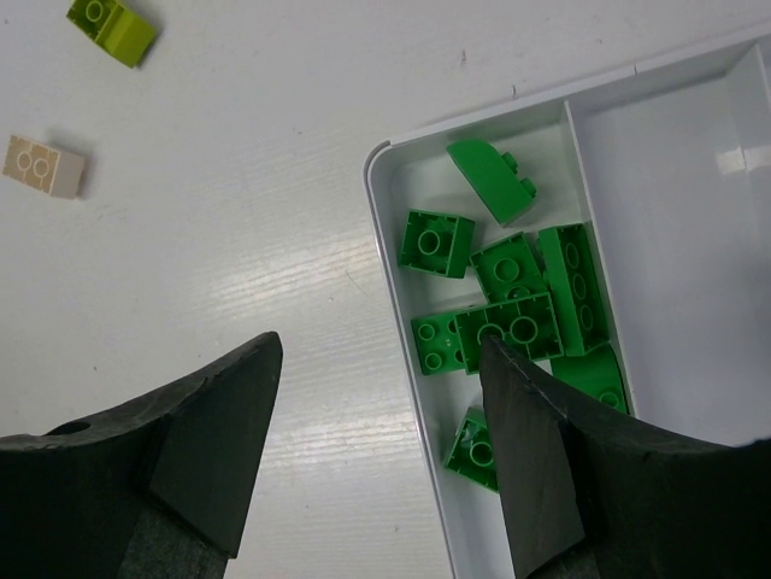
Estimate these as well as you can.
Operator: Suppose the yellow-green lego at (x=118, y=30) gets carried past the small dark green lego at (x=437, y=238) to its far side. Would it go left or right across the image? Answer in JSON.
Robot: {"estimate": "right"}
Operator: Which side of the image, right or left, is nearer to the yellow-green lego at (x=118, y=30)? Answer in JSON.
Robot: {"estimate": "left"}
